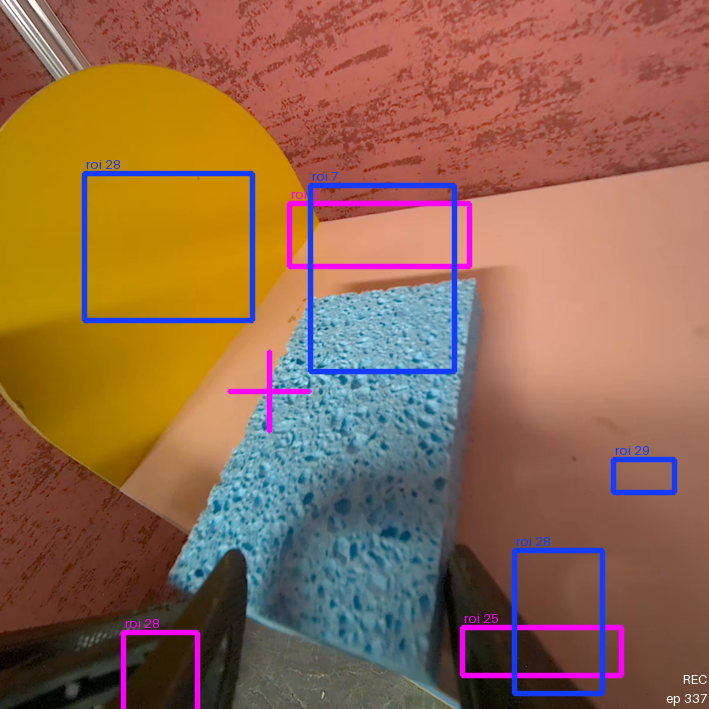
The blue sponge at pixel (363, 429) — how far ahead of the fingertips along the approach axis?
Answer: Approx. 35 mm.
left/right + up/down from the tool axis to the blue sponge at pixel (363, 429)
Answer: Correction is 8 mm to the right and 12 mm up.
